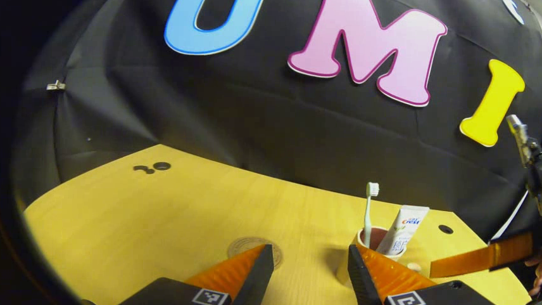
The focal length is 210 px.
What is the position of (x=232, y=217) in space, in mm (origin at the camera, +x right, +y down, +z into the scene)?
(-85, 149, 397)

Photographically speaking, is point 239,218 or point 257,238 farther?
point 239,218

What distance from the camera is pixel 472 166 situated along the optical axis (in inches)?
15.84

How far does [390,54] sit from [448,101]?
0.220 m

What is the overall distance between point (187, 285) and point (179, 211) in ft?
1.076

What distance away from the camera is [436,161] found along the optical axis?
43.8 cm

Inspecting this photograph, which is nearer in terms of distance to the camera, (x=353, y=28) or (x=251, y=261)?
(x=251, y=261)

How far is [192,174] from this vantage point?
21.01 inches

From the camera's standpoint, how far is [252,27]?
40.7 centimetres

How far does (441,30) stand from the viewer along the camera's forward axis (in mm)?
292

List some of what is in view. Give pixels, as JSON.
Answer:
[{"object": "cup", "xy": [367, 241]}]

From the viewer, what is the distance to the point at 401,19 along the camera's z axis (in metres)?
0.319

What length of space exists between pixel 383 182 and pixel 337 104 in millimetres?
296

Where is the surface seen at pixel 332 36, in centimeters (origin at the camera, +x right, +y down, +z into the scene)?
(12.5, -30.6, 38.1)

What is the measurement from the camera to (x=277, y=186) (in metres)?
0.569

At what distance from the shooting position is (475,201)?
439mm

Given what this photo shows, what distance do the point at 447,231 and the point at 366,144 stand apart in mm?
401
